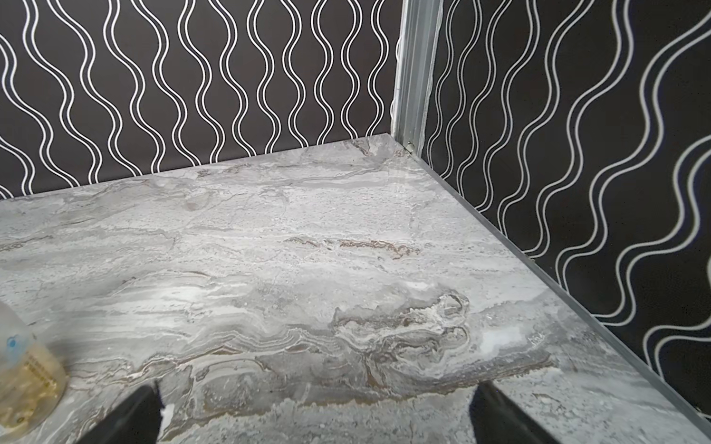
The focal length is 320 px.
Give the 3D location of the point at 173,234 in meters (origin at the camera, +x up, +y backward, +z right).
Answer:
(-0.012, -0.302, -0.185)

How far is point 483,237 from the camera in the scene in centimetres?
31.6

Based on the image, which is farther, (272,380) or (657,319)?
(657,319)

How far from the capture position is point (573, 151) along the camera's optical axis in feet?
0.965

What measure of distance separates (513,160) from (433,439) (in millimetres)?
273

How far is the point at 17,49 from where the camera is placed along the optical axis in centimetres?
30.9

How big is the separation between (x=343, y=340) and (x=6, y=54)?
0.462 metres

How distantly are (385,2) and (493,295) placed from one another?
14.65 inches

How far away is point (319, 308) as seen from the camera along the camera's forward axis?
0.245m

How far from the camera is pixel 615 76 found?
0.833ft

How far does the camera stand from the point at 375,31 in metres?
0.444

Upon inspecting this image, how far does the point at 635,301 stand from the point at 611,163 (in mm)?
100

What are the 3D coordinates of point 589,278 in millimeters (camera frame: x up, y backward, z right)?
(-45, -303, 198)

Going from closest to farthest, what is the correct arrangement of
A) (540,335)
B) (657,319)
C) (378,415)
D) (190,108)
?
(378,415)
(540,335)
(657,319)
(190,108)

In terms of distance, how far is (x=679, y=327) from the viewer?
25.0 centimetres

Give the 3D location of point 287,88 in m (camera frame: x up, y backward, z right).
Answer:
(0.175, -0.437, -0.097)

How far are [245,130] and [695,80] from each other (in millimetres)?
429

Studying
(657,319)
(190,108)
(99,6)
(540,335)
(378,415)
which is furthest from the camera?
(190,108)

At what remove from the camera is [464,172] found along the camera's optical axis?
1.436 ft

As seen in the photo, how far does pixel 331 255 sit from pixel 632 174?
0.231 metres

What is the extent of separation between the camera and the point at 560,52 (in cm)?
28.8

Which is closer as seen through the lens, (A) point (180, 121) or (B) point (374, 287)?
(B) point (374, 287)

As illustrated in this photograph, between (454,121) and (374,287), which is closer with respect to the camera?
(374,287)
